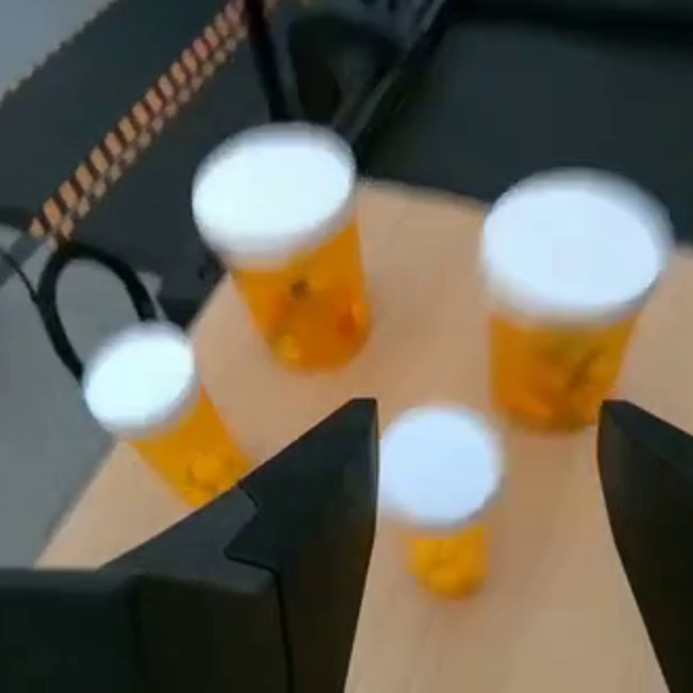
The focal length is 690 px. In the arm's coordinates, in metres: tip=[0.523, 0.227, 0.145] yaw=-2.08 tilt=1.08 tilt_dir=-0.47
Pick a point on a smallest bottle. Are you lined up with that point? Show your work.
Smallest bottle: pixel (442, 493)
Spot straight below the gripper: (489, 629)
Gap right in the image: about -0.009 m
Gap up in the image: about 0.009 m
Image right, in the arm's axes = (cos(yaw), sin(yaw)) = (cos(-2.08), sin(-2.08)) = (-0.487, -0.873)
Image up, in the arm's axes = (-sin(yaw), cos(yaw)) = (0.873, -0.487)
Move = gap right * image right + gap up * image up = -0.009 * (-0.487, -0.873) + 0.009 * (0.873, -0.487) = (0.012, 0.003) m
Goal = tip + move = (0.523, 0.227) + (0.012, 0.003) = (0.535, 0.230) m
Length of the move = sqrt(0.012^2 + 0.003^2) = 0.012 m
Lined up (within 0.02 m)? 0.012 < 0.02, so yes
